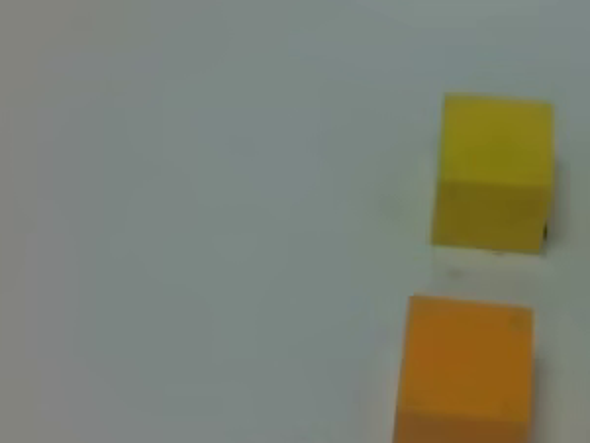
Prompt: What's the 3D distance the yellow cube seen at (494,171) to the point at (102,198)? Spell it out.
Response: Six inches.

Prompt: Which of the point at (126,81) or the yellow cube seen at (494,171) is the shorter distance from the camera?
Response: The yellow cube seen at (494,171).

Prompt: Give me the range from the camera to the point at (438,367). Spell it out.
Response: Fourteen inches.

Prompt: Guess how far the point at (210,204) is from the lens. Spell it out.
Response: Seventeen inches.

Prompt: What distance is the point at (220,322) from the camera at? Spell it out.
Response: Sixteen inches.

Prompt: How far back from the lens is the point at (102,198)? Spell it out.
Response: Seventeen inches.

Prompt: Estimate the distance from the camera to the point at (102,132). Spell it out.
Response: Eighteen inches.

